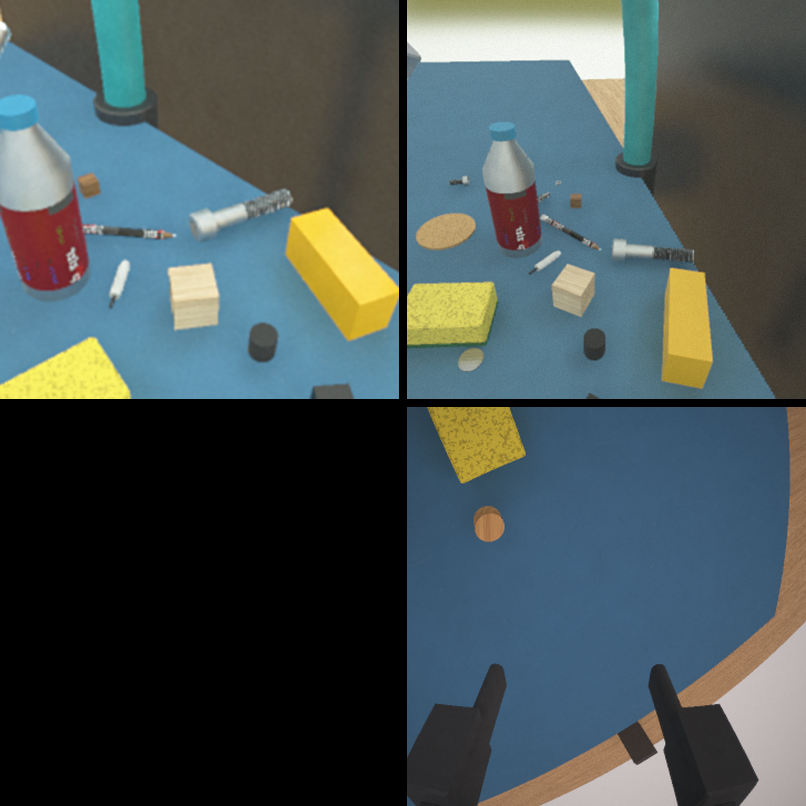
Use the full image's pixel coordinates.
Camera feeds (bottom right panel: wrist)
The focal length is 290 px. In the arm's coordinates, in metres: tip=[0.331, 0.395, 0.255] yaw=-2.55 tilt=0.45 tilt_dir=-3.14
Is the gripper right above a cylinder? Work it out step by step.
Cylinder: at (488, 524)
Spot straight below the gripper: (504, 527)
Error right in the image ≈ -0.015 m
Error up in the image ≈ 0.006 m
Image right, in the arm's axes = (cos(yaw), sin(yaw)) = (cos(-2.55), sin(-2.55)) = (-0.830, -0.558)
Image up, in the arm's axes = (-sin(yaw), cos(yaw)) = (0.558, -0.830)
Move = error right × image right + error up × image up = -0.015 × (-0.830, -0.558) + 0.006 × (0.558, -0.830) = (0.016, 0.003) m
New position = tip + move = (0.331, 0.395) + (0.016, 0.003) = (0.347, 0.398) m
Distance to move = √(0.016² + 0.003²) = 0.016 m
Lined up (within 0.02 m)? 0.016 < 0.02, so yes
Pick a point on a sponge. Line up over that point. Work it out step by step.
Sponge: at (477, 438)
Spot straight below the gripper: (504, 527)
Error right in the image ≈ -0.016 m
Error up in the image ≈ 0.087 m
Image right, in the arm's axes = (cos(yaw), sin(yaw)) = (cos(-2.55), sin(-2.55)) = (-0.830, -0.558)
Image up, in the arm's axes = (-sin(yaw), cos(yaw)) = (0.558, -0.830)
Move = error right × image right + error up × image up = -0.016 × (-0.830, -0.558) + 0.087 × (0.558, -0.830) = (0.062, -0.063) m
New position = tip + move = (0.331, 0.395) + (0.062, -0.063) = (0.393, 0.332) m
Distance to move = √(0.062² + (-0.063)²) = 0.088 m
Lined up to begin with (within 0.02 m)? 0.088 ≥ 0.02, so no
